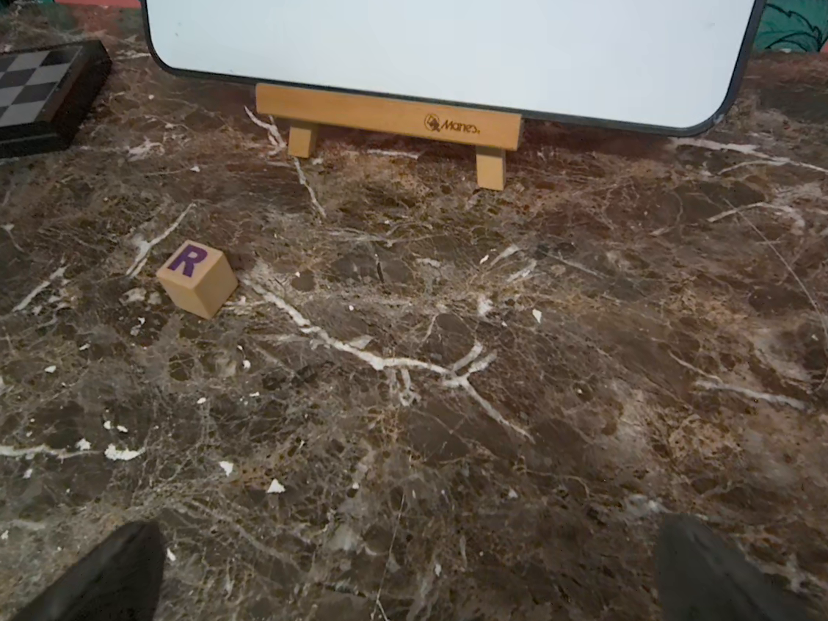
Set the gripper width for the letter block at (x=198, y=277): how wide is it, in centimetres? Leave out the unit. 4.0
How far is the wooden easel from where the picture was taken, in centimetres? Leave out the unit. 32.6
